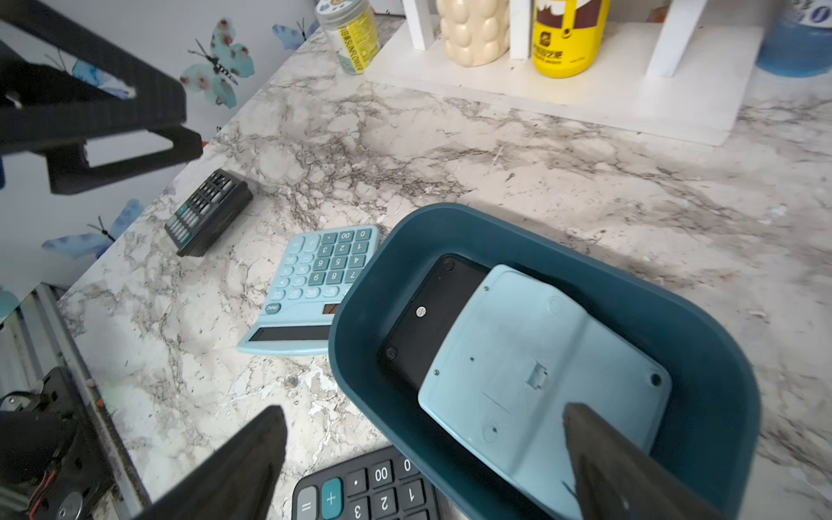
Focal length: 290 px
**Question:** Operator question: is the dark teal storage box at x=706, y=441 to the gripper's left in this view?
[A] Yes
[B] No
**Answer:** B

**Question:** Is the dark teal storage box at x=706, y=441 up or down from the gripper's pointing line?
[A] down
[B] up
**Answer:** A

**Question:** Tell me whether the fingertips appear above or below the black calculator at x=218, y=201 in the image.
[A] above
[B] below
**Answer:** B

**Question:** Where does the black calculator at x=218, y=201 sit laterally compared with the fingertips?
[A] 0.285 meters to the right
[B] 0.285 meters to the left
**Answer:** B

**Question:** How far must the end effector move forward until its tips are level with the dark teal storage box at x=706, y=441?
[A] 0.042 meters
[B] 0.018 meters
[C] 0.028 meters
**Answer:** A

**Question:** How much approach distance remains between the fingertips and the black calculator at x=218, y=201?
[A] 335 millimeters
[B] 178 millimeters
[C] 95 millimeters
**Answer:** A

